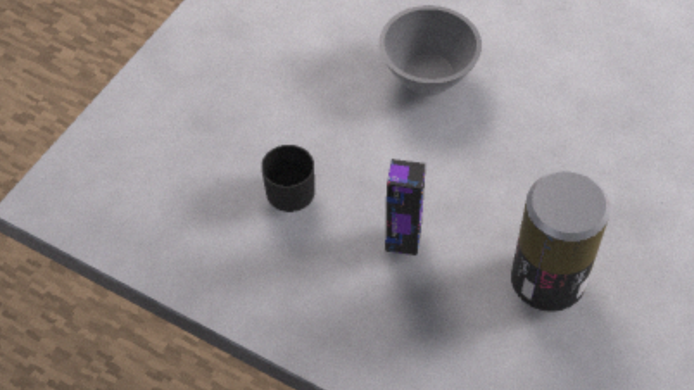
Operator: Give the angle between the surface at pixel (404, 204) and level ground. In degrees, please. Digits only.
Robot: 90
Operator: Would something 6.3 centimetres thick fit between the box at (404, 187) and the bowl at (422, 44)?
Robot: yes
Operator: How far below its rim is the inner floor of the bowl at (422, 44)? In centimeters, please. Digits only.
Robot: 4.0
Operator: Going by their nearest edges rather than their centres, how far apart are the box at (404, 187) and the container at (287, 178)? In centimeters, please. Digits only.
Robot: 7.4
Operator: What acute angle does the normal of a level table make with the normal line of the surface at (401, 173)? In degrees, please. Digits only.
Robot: 0
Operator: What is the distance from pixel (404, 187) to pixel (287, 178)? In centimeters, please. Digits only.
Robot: 16.2
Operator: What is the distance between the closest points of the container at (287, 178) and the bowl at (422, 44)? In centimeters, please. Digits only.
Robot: 11.7
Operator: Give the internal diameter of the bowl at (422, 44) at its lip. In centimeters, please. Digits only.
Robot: 8.7
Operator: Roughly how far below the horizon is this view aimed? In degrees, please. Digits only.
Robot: 55
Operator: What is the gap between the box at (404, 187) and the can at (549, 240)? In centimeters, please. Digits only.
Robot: 8.4
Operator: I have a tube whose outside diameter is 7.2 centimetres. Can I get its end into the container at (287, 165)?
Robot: no
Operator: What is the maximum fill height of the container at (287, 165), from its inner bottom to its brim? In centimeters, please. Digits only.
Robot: 3.6
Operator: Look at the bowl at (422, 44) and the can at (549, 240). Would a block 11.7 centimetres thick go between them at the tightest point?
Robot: yes
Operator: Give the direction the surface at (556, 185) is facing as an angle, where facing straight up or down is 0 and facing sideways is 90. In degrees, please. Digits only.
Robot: 1
